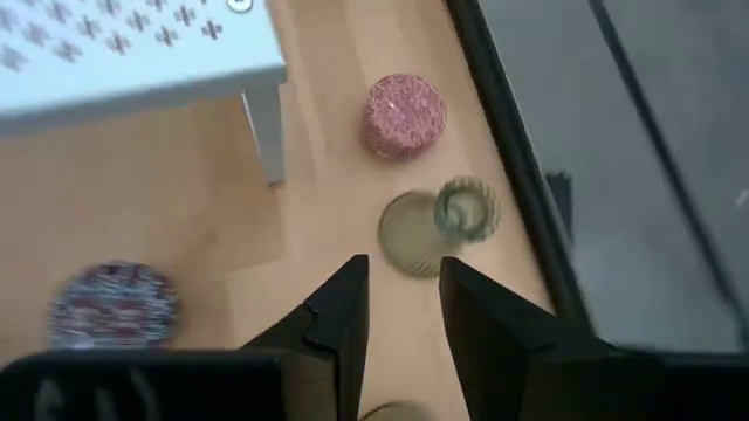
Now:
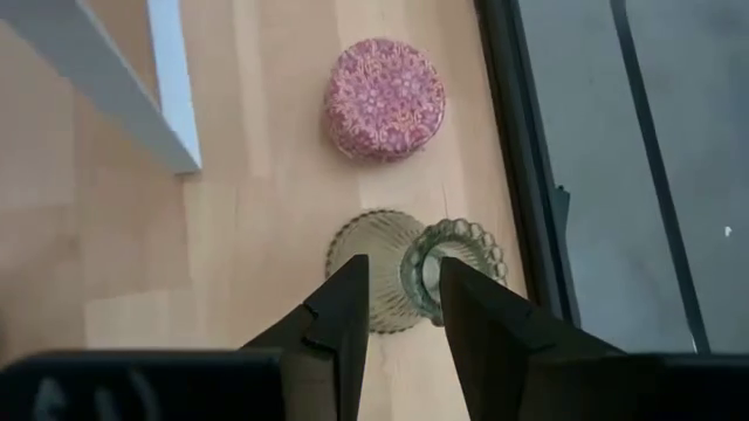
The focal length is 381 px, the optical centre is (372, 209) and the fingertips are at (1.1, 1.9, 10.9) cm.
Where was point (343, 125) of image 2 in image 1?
[380, 134]
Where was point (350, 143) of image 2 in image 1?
[385, 146]
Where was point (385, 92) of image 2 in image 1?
[405, 109]
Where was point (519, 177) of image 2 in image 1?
[510, 157]
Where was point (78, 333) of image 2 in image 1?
[224, 299]
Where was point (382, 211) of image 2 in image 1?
[411, 193]
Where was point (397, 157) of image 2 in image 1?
[418, 151]
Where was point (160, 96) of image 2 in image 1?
[252, 132]
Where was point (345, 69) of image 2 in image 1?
[376, 97]
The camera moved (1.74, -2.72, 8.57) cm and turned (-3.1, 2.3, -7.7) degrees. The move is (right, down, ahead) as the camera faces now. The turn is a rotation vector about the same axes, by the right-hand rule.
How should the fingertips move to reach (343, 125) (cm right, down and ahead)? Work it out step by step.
In image 1: (380, 134)
Lens distortion: small
Without the rotation = (380, 134) rotated by (3.1, -2.3, 7.7) degrees = (376, 113)
Disparity in x = 376 − 343 = 33 px
Pixels from centre = 376 − 372 = 4 px
Depth = (focal length × move right − pixels from centre × move ahead) / disparity = (381 × 1.74 − 4 × 8.57) / 33 = (662.94 − 34.28) / 33 = 628.66 / 33 = 19.1 cm
Right of the camera = (x − centre x) × depth / focal length = (343 − 372) × 19.1 / 381 = -1.5 cm
Down from the camera = (y − centre y) × depth / focal length = (125 − 209) × 19.1 / 381 = -4.2 cm
From the fingertips = (right, down, depth) − fingertips = (-1.5, -4.2, 19.1) − (1.1, 1.9, 10.9) = (-2.6, -6.1, 8.2) cm
Between the fingers? no
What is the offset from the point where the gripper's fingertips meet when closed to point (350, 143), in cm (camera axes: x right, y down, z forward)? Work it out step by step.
In image 1: (385, 146)
Lens distortion: small
Without the rotation = (385, 146) rotated by (3.1, -2.3, 7.7) degrees = (380, 126)
Disparity in x = 380 − 350 = 30 px
Pixels from centre = 380 − 372 = 8 px
Depth = (focal length × move right − pixels from centre × move ahead) / disparity = (381 × 1.74 − 8 × 8.57) / 30 = (662.94 − 68.56) / 30 = 594.38 / 30 = 19.8 cm
Right of the camera = (x − centre x) × depth / focal length = (350 − 372) × 19.8 / 381 = -1.1 cm
Down from the camera = (y − centre y) × depth / focal length = (143 − 209) × 19.8 / 381 = -3.4 cm
From the fingertips = (right, down, depth) − fingertips = (-1.1, -3.4, 19.8) − (1.1, 1.9, 10.9) = (-2.2, -5.3, 8.9) cm
Between the fingers? no
